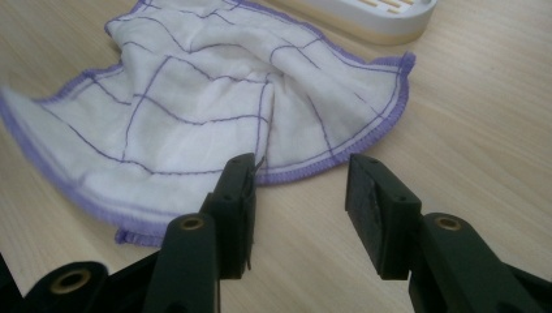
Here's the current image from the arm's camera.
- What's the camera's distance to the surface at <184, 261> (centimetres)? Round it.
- The camera is 6 centimetres from the surface at <184, 261>.
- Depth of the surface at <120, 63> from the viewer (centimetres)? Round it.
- About 25 centimetres from the camera.
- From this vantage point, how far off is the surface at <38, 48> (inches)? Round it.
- Its depth is about 10 inches.
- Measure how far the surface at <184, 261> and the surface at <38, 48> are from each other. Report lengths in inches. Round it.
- Around 13 inches.
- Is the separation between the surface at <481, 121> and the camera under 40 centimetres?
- Yes
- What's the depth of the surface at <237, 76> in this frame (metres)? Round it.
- Close to 0.23 metres.
